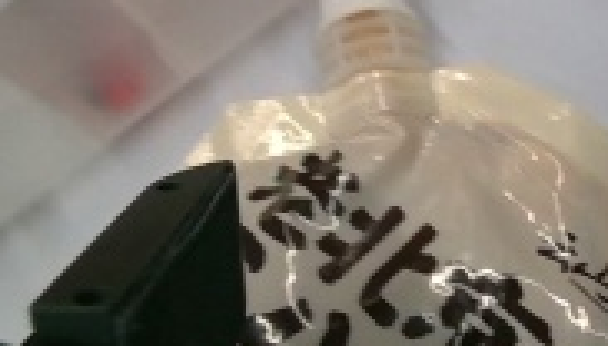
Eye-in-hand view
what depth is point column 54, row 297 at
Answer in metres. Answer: 0.067 metres
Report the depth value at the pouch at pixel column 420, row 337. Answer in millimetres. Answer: 108 millimetres
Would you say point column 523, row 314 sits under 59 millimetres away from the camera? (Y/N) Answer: N
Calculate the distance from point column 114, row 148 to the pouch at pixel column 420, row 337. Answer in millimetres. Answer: 87 millimetres
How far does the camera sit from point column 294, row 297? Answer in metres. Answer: 0.116 metres
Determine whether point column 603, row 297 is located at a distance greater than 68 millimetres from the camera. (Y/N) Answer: Y
